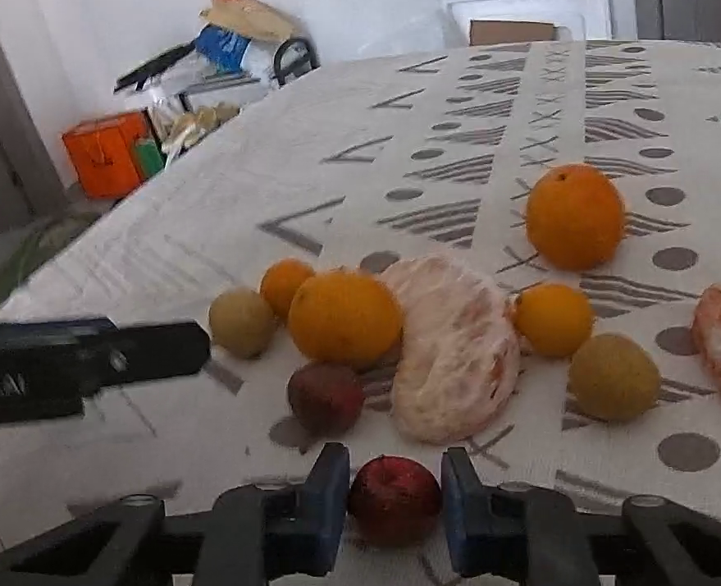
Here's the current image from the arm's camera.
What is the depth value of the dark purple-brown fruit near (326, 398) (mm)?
183 mm
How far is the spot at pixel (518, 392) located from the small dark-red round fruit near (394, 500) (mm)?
75 mm
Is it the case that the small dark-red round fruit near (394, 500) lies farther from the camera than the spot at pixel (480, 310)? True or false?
false
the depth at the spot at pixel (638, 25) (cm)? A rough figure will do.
134 cm
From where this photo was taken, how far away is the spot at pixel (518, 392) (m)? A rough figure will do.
0.18 m
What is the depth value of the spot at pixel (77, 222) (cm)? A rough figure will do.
237 cm
